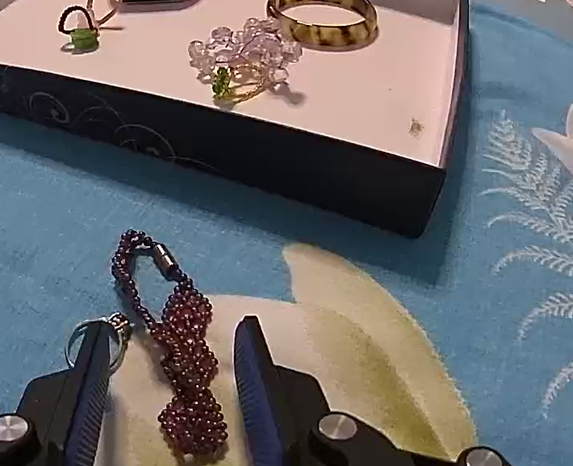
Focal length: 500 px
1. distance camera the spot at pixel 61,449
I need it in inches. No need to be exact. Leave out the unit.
3
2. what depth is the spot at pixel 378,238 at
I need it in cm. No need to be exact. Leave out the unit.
17
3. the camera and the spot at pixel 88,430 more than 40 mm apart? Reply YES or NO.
YES.
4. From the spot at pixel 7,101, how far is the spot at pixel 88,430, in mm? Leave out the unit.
172
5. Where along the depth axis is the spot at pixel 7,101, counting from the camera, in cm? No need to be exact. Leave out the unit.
19
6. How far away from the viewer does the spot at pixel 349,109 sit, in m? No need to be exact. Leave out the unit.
0.21
